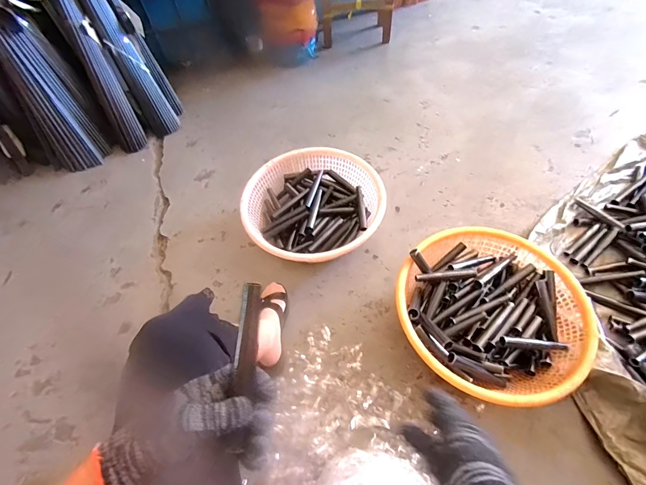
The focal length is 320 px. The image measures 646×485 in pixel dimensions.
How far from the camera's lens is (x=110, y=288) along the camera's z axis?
93.9cm

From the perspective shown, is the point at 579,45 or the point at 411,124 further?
the point at 579,45

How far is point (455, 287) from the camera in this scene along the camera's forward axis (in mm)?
785

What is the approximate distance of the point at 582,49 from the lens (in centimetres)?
143.4

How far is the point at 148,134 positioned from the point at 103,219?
403mm

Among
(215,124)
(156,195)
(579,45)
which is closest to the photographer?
(156,195)

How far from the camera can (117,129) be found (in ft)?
4.047

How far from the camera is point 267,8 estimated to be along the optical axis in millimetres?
1390

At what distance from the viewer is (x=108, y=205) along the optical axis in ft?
3.642

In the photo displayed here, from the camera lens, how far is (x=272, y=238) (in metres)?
0.958

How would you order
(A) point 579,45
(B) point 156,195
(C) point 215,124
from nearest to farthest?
(B) point 156,195 → (C) point 215,124 → (A) point 579,45

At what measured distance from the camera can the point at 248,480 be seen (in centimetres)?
63.8

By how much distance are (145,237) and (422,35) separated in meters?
1.543

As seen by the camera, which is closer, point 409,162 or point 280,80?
point 409,162

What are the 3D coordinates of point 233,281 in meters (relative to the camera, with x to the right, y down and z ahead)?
(-0.256, 0.113, 0.930)

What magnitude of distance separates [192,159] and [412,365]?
1030 millimetres

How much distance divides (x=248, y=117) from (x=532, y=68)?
1227 mm

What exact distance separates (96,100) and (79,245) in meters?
0.594

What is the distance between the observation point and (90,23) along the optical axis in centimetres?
108.7

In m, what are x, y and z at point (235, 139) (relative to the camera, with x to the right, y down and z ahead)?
(-0.332, -0.390, 1.234)

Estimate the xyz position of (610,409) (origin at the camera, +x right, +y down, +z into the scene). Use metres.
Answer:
(0.607, 0.354, 0.685)

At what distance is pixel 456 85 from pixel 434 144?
393 mm

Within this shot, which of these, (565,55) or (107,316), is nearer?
(107,316)
